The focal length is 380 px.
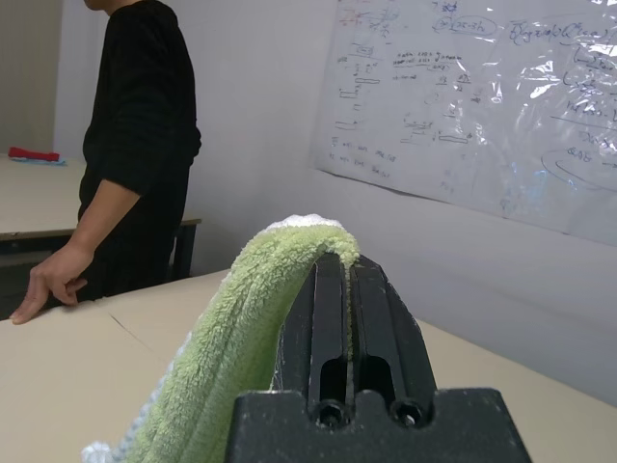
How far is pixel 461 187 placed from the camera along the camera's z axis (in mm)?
1356

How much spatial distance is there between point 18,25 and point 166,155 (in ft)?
8.060

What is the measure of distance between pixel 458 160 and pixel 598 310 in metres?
0.627

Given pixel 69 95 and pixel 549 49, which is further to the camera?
pixel 69 95

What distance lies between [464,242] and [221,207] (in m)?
1.308

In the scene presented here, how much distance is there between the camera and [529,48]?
1196 mm

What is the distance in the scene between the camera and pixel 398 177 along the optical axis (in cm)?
149.9

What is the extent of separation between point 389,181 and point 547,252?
1.959ft

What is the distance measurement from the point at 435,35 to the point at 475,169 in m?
0.506

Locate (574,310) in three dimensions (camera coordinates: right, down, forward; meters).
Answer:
(0.827, 0.243, 1.163)

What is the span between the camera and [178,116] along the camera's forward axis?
33.67 inches

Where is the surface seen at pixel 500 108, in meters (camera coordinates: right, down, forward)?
(0.650, -0.406, 1.258)

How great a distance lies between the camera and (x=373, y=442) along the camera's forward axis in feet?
0.194

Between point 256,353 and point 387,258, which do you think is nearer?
point 256,353

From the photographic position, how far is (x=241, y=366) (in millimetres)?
131

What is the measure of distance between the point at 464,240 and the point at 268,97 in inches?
44.50

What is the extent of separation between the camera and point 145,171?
77.9 centimetres

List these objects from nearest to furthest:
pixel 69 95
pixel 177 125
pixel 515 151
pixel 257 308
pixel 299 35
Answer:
pixel 257 308
pixel 177 125
pixel 515 151
pixel 299 35
pixel 69 95

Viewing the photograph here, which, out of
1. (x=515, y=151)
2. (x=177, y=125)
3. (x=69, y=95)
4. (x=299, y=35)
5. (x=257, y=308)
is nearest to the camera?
(x=257, y=308)

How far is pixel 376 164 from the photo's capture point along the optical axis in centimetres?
155.2

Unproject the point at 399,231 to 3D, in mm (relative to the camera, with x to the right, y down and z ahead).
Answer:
(376, 0, 1515)

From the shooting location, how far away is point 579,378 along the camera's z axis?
1.168m

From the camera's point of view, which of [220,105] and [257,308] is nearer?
[257,308]
